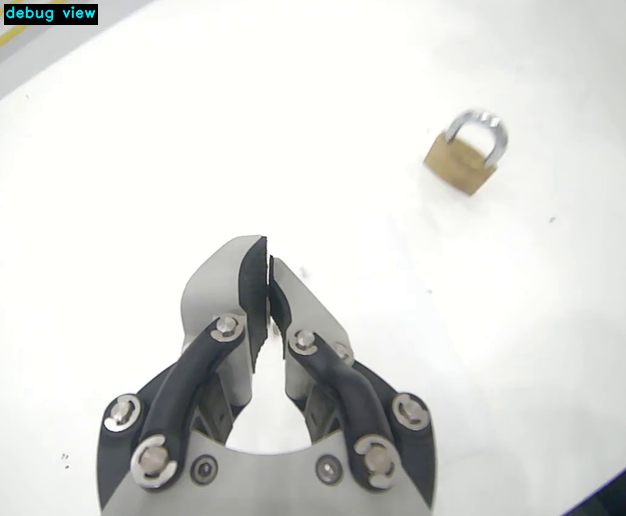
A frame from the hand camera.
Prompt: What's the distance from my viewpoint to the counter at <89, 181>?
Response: 0.251 metres

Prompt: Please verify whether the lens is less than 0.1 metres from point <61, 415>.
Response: No

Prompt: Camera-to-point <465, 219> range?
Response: 0.231 metres

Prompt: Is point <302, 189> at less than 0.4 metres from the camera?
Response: Yes

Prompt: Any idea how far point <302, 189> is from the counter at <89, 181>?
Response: 0.203 metres

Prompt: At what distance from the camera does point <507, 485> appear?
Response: 0.184 metres

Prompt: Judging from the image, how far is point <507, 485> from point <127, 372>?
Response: 0.272 metres

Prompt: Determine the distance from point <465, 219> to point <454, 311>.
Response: 0.070 metres

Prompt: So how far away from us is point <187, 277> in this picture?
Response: 0.223 metres

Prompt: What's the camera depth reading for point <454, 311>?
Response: 0.212 metres

